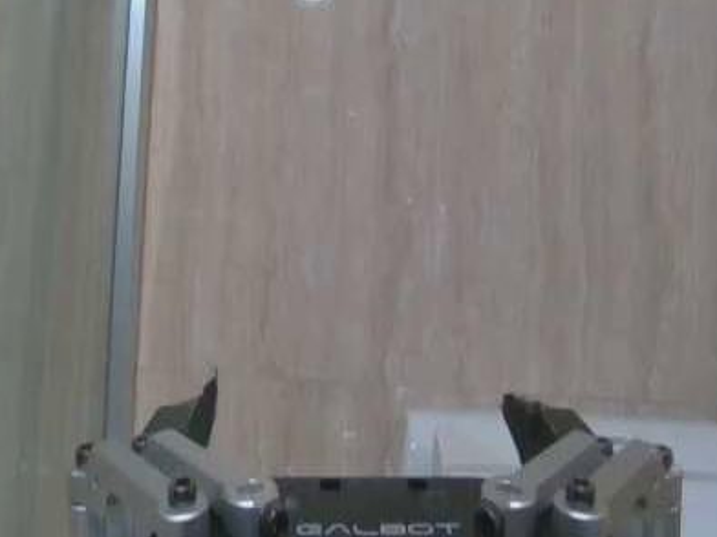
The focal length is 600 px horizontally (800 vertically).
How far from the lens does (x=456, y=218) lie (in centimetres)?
87.4

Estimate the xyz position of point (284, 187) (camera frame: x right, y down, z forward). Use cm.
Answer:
(-11.2, -9.0, 85.3)

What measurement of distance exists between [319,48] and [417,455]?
0.463 meters

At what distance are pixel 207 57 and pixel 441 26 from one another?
0.353 metres

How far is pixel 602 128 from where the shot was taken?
88.7cm

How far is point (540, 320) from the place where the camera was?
2.855 feet

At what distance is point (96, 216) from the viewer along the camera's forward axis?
74.3cm

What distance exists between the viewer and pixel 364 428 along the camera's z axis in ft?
2.776

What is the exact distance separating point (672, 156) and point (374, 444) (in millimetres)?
546

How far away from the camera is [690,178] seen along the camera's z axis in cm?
88.2

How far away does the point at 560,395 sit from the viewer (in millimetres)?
868

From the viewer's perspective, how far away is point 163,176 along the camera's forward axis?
83.1cm

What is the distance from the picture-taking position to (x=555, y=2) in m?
0.895

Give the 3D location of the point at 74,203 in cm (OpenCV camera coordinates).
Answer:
(-34.5, -5.9, 69.4)

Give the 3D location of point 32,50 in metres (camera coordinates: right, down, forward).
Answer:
(-0.323, -0.161, 0.557)

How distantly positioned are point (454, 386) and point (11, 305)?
571mm

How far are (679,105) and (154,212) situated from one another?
0.786 meters

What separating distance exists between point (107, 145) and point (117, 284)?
0.455 ft
